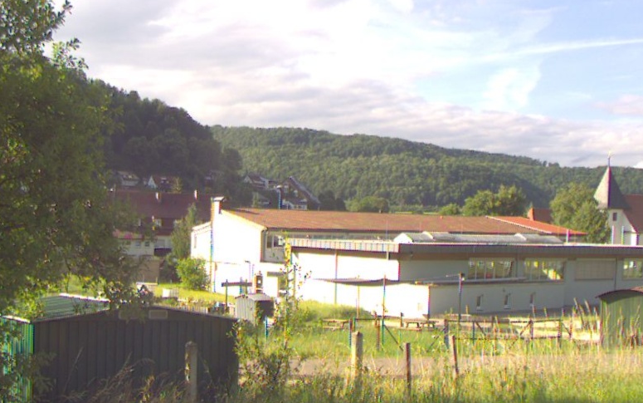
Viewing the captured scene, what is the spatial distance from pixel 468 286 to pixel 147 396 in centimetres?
5431

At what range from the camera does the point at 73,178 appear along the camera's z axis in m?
6.75

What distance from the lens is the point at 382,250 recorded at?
60.9 m

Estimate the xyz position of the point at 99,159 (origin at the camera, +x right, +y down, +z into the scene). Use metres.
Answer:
(-2.15, -0.40, 7.71)

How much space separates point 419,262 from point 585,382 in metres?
51.1

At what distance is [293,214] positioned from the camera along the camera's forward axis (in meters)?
78.7

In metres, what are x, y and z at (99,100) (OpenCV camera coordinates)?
(-2.23, -0.98, 8.05)

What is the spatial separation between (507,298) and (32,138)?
59.6m

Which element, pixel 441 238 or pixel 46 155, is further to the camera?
pixel 441 238

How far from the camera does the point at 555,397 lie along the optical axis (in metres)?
8.40

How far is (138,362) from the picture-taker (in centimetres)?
872

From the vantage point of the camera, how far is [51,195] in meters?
6.11

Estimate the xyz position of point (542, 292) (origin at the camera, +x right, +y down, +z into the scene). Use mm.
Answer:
(16557, 6838, 66541)

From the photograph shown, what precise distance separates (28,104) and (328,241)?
194 feet

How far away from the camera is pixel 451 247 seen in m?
63.1

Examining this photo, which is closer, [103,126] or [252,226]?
[103,126]

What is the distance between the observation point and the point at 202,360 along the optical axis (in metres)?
9.18

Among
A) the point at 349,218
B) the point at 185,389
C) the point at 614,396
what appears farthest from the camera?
the point at 349,218

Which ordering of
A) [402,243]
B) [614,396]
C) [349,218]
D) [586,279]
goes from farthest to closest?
1. [349,218]
2. [586,279]
3. [402,243]
4. [614,396]

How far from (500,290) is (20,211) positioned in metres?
59.8

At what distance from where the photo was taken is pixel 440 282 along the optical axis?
5831 cm

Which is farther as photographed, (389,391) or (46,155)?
(389,391)

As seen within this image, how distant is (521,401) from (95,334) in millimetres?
4295
